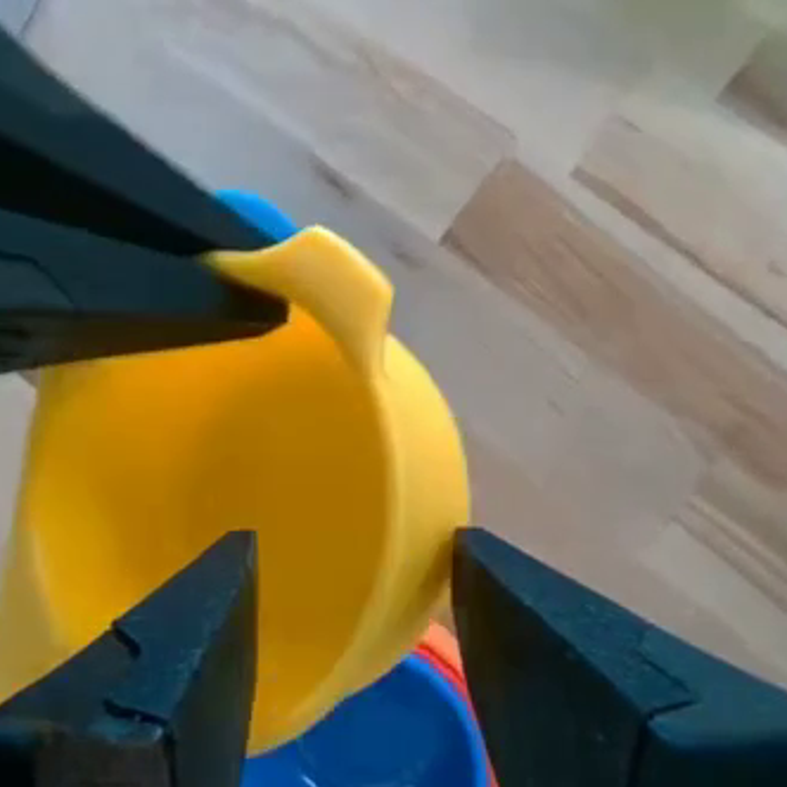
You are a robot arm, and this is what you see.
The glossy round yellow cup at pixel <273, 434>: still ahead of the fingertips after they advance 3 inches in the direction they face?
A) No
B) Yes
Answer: A
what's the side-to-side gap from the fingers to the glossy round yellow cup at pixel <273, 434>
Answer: Left: 14 millimetres.
